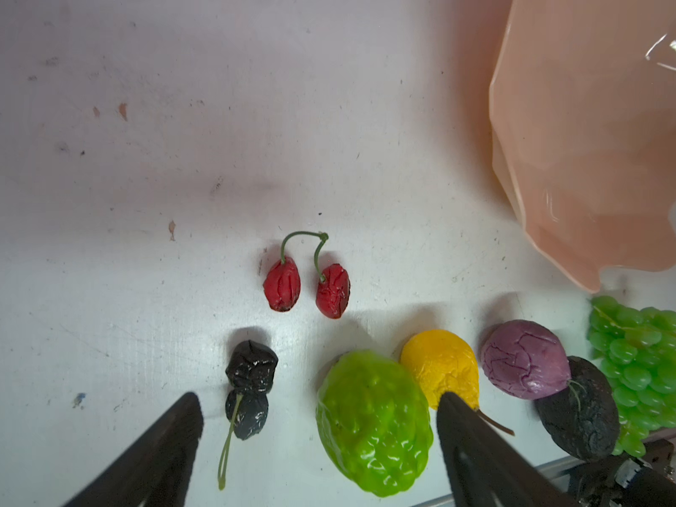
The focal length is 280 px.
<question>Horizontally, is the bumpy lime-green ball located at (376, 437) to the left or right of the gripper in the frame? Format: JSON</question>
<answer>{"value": "right"}</answer>
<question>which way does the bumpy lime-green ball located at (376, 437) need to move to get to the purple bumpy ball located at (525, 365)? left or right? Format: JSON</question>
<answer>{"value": "right"}</answer>
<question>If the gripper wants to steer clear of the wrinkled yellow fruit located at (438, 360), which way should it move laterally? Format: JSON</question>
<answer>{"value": "left"}</answer>
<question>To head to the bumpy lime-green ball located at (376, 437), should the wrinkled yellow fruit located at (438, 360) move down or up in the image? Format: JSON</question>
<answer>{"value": "down"}</answer>
